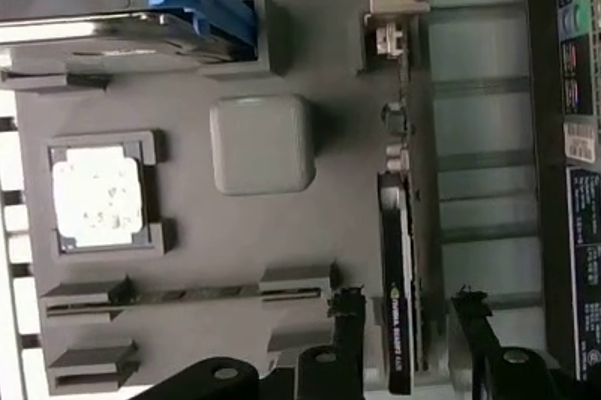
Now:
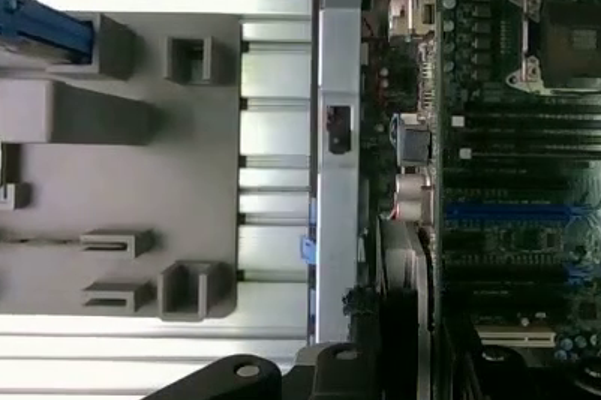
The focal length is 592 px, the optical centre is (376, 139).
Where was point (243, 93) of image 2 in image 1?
[433, 78]
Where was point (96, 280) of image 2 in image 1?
[273, 338]
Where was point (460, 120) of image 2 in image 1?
out of view
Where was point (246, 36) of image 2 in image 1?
[430, 3]
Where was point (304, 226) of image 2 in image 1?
[525, 239]
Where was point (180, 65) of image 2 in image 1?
[368, 49]
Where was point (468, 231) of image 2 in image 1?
out of view
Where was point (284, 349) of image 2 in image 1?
hidden
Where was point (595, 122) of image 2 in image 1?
out of view
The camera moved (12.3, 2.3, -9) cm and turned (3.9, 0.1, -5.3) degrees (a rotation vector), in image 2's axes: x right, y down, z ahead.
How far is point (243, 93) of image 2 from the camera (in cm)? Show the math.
In image 1: (433, 78)
Lens distortion: small
Without the rotation = (433, 78) rotated by (-3.9, -0.1, 5.3) degrees = (435, 124)
Shift in x = 435 - 243 = 192 px
Pixels from centre = 435 - 376 = 59 px
Depth = (focal length × move right - pixels from centre × move ahead) / shift = (592 × 12.3 - 59 × (-9)) / 192 = (7281.6 - (-531)) / 192 = 7812.6 / 192 = 40.7 cm
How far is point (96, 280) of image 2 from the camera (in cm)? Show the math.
In image 1: (273, 338)
Lens distortion: small
Without the rotation = (273, 338) rotated by (-3.9, -0.1, 5.3) degrees = (249, 373)
Shift in x = 249 - 96 = 153 px
Pixels from centre = 249 - 376 = -127 px
Depth = (focal length × move right - pixels from centre × move ahead) / shift = (592 × 12.3 - (-127) × (-9)) / 153 = (7281.6 - 1143) / 153 = 6138.6 / 153 = 40.1 cm
